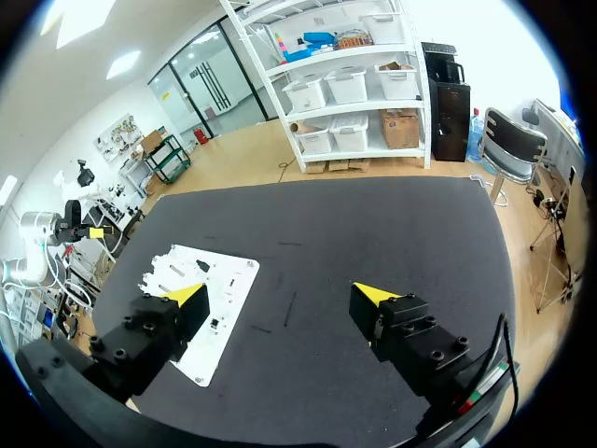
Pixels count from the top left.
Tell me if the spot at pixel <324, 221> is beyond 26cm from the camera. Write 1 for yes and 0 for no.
1

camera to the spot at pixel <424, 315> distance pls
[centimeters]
6.4cm, roughly.

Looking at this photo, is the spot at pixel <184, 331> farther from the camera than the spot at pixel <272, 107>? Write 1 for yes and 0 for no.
0

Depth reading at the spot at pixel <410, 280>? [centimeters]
The depth is 23.5cm.

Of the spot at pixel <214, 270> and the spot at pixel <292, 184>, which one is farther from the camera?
My answer is the spot at pixel <292, 184>.

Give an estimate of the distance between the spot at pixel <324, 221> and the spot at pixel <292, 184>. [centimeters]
Approximately 15.4cm.

